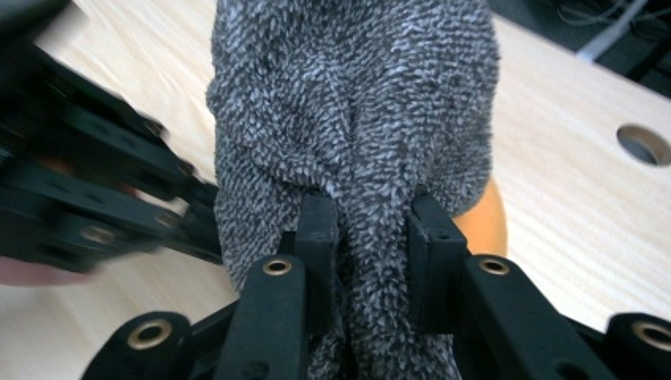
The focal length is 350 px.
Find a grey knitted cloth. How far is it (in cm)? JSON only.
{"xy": [350, 91], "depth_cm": 9.0}
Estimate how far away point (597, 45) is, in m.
1.47
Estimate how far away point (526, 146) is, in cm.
29.9
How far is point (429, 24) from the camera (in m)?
0.08
